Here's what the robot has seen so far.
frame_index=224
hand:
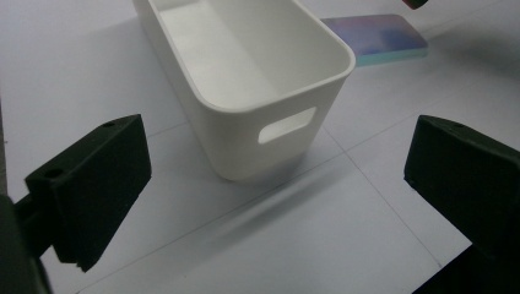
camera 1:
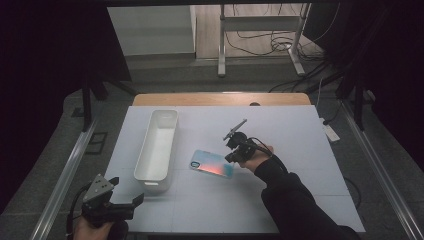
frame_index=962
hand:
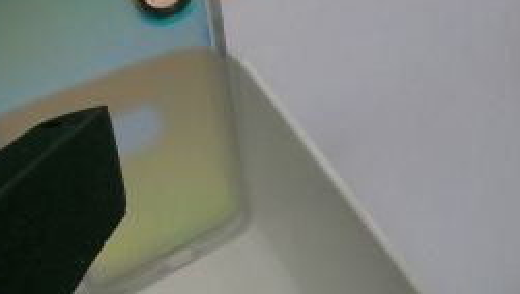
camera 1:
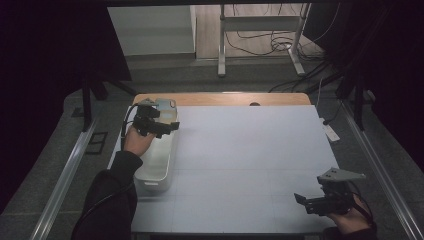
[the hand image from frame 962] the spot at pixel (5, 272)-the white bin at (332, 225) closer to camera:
the spot at pixel (5, 272)
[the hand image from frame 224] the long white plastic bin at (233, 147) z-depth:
159 millimeters
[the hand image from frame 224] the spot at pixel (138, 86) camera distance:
262 millimeters
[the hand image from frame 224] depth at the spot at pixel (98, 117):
239 millimeters
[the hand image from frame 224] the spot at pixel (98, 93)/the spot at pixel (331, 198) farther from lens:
the spot at pixel (98, 93)
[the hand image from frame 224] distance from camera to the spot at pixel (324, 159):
228 millimeters
